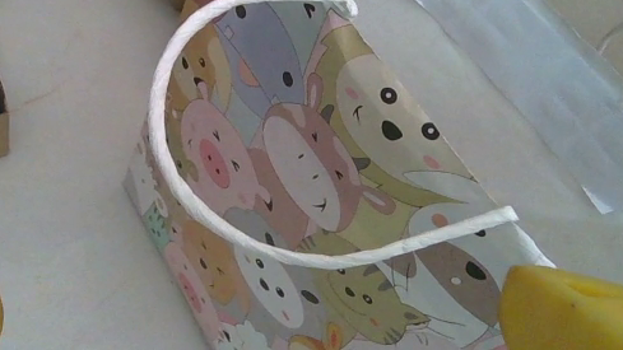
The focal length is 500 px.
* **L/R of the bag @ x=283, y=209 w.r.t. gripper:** Right.
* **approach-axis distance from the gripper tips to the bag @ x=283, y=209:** 11 centimetres.
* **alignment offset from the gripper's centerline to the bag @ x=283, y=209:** 2 centimetres right, then 6 centimetres down.
